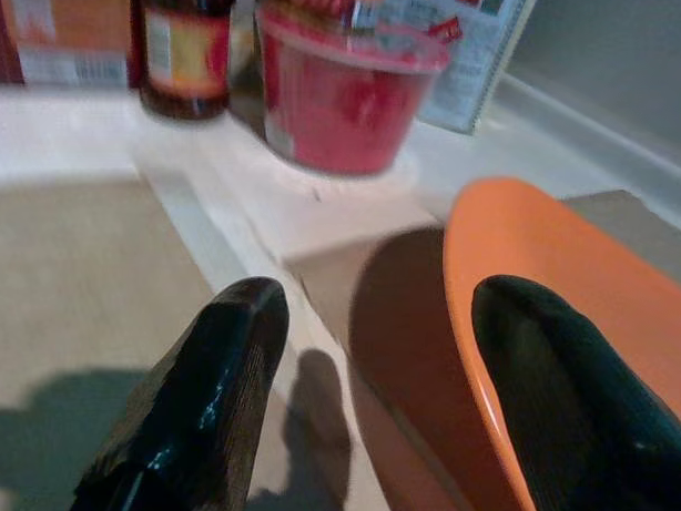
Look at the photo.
Seen from the camera, the point at (588, 109) lies at a depth of 44cm.
Between the point at (451, 20) and the point at (101, 38), the object deeper in the scene is the point at (451, 20).
The distance from the camera to the point at (27, 320) comes out to 16cm.
The distance from the camera to the point at (4, 385) comes out to 14cm.
The distance from the camera to the point at (374, 40) is 28cm.
In this image, the depth of the point at (409, 165) is roughly 35cm.
